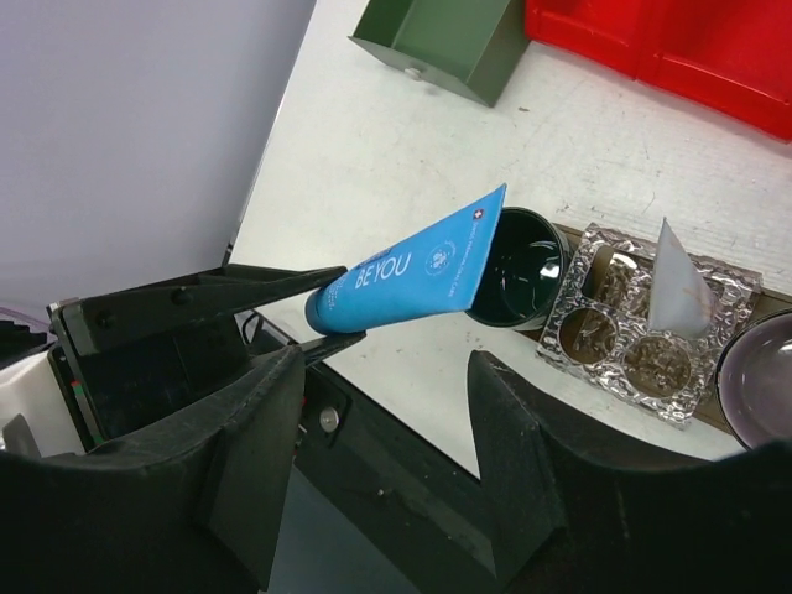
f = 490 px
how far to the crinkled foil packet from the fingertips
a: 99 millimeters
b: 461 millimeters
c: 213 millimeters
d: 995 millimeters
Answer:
c
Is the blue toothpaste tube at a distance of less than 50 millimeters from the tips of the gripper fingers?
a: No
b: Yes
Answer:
b
